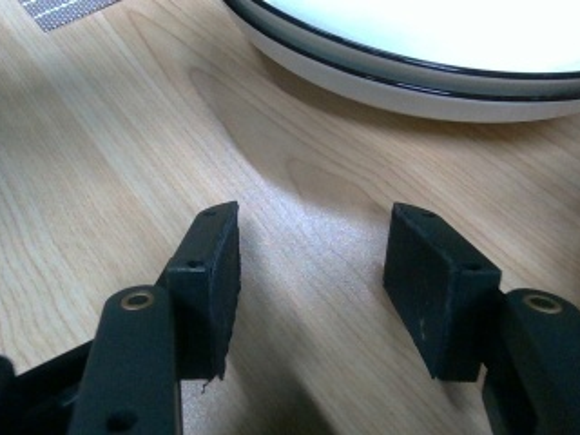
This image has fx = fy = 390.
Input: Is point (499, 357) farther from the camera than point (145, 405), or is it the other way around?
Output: point (499, 357)
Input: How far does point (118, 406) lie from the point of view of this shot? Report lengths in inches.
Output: 1.9
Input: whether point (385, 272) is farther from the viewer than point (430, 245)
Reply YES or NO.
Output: YES.
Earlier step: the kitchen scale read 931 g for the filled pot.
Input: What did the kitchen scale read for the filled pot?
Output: The scale read 931 g.
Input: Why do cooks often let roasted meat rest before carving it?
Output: Resting helps the meat keep more of its juices when it is cut.
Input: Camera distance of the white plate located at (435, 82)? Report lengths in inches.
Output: 4.0
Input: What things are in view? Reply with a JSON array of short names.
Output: ["black gripper fingers", "white dishes with dark rims", "wood-grain tabletop", "grey woven material"]
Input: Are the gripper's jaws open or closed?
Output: The jaws are open, with nothing held between them.
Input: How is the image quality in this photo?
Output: The photo is a bit soft and grainy, with the pale dish at the top looking overexposed.
